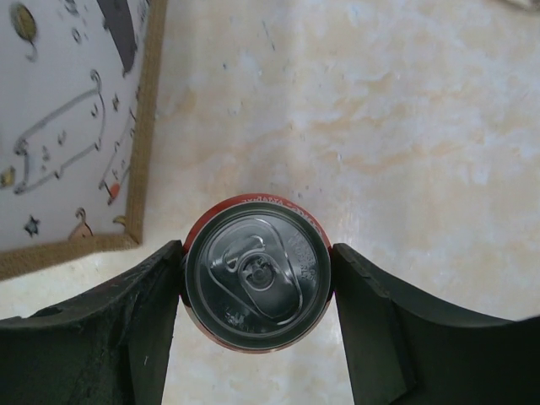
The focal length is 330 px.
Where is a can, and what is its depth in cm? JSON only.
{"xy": [257, 278], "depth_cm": 12.7}
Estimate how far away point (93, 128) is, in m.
0.17
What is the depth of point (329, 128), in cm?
24.1
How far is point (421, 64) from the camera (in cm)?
24.1
